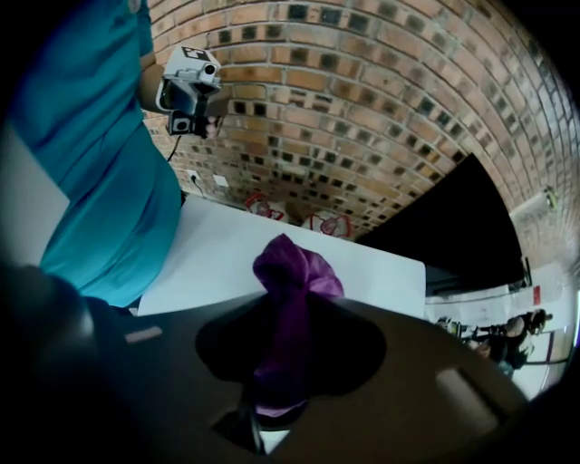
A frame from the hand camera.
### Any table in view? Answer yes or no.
yes

